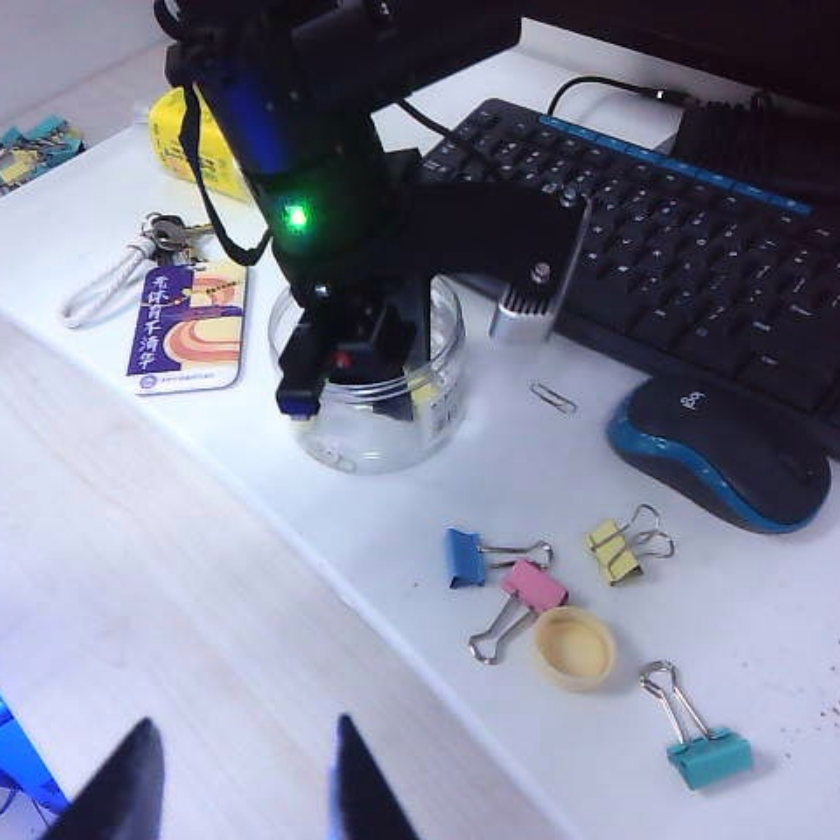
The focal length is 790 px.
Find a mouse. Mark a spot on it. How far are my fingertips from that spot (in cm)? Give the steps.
Where the fingertips would meet: pixel (252, 727), depth ~ 9.6 cm
Mouse: pixel (714, 445), depth ~ 35.7 cm
Ahead = object depth - fingertip depth = 35.7 - 9.6 = 26.1 cm
Right of the fingertips ~ 18.2 cm
Down from the fingertips ~ -2.5 cm
Distance = sqrt(ahead**2 + right**2 + down**2) = sqrt(26.1**2 + 18.2**2 + (-2.5)**2) = 31.9 cm
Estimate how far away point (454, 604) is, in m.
0.361
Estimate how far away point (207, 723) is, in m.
0.400
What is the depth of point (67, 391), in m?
0.564
